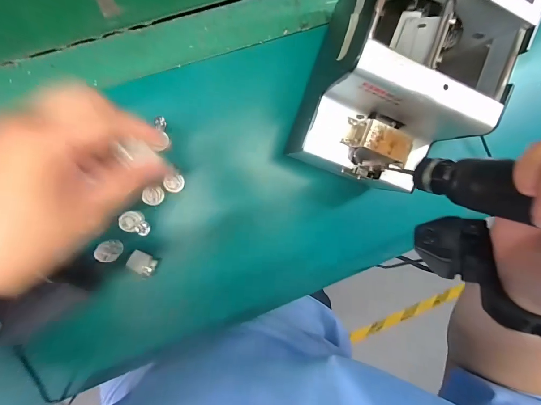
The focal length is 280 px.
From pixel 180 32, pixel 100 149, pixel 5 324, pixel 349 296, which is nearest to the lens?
pixel 100 149

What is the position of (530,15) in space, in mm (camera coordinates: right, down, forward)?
(193, -139, 208)

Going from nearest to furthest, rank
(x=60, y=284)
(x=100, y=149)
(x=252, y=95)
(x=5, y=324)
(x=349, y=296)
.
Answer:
(x=100, y=149)
(x=5, y=324)
(x=60, y=284)
(x=252, y=95)
(x=349, y=296)

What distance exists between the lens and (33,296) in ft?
0.80

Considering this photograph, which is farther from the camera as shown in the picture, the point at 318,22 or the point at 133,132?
the point at 318,22

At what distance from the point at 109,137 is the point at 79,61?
0.643 feet

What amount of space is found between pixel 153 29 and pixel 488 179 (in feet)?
1.11

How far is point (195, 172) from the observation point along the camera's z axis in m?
0.36

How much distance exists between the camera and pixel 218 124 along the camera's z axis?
1.157 feet

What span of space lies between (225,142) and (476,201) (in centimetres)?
28.0

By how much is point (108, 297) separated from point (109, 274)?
27 millimetres

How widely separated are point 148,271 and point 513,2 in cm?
39.1

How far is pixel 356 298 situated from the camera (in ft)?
4.16

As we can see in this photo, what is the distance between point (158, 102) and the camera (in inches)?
12.11

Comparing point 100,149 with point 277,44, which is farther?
point 277,44

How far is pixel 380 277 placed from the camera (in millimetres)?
1219

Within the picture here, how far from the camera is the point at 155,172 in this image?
21.2 cm

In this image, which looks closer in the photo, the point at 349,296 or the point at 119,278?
the point at 119,278

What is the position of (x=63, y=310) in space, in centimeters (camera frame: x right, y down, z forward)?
(-20.2, 10.6, 27.4)

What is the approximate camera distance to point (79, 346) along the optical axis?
291mm

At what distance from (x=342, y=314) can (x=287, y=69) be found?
1.20 metres

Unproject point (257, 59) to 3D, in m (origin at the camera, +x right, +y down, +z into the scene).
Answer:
(-0.016, -0.169, 0.331)

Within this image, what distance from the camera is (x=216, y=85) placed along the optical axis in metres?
0.33
